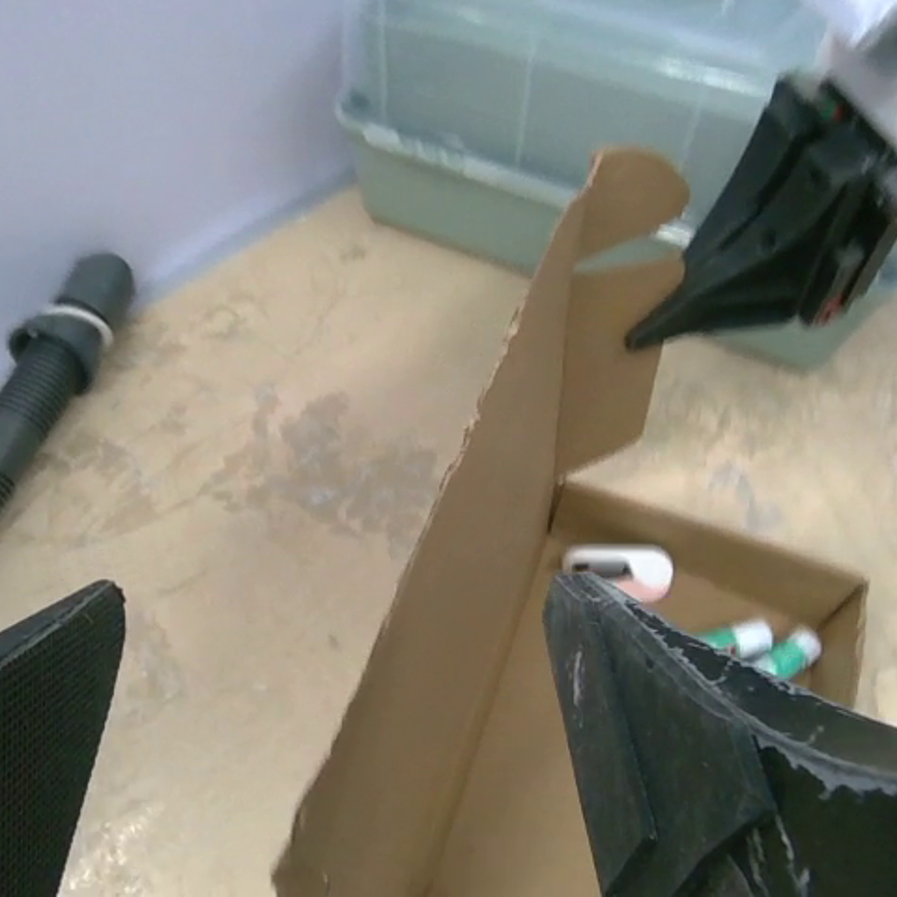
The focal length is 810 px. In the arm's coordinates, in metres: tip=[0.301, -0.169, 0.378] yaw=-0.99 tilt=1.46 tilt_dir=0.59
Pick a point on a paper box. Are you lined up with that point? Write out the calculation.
Paper box: pixel (468, 840)
Where the gripper would land if it went straight down: (411, 878)
Offset right in the image ≈ 0.032 m
Offset up in the image ≈ 0.018 m
Image right, in the arm's axes = (cos(yaw), sin(yaw)) = (cos(-0.99), sin(-0.99)) = (0.549, -0.836)
Image up, in the arm's axes = (-sin(yaw), cos(yaw)) = (0.836, 0.549)
Move = offset right × image right + offset up × image up = 0.032 × (0.549, -0.836) + 0.018 × (0.836, 0.549) = (0.033, -0.017) m
Goal = tip + move = (0.301, -0.169) + (0.033, -0.017) = (0.334, -0.186) m
Length of the move = √(0.033² + (-0.017)²) = 0.037 m
Lined up (within 0.02 m)? 0.037 ≥ 0.02, so no
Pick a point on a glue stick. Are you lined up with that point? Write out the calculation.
Glue stick: pixel (793, 654)
Where the gripper would land if it went straight down: (411, 878)
Offset right in the image ≈ 0.230 m
Offset up in the image ≈ 0.112 m
Image right, in the arm's axes = (cos(yaw), sin(yaw)) = (cos(-0.99), sin(-0.99)) = (0.549, -0.836)
Image up, in the arm's axes = (-sin(yaw), cos(yaw)) = (0.836, 0.549)
Move = offset right × image right + offset up × image up = 0.230 × (0.549, -0.836) + 0.112 × (0.836, 0.549) = (0.220, -0.131) m
Goal = tip + move = (0.301, -0.169) + (0.220, -0.131) = (0.521, -0.300) m
Length of the move = √(0.220² + (-0.131)²) = 0.256 m
Lined up (within 0.02 m)? 0.256 ≥ 0.02, so no
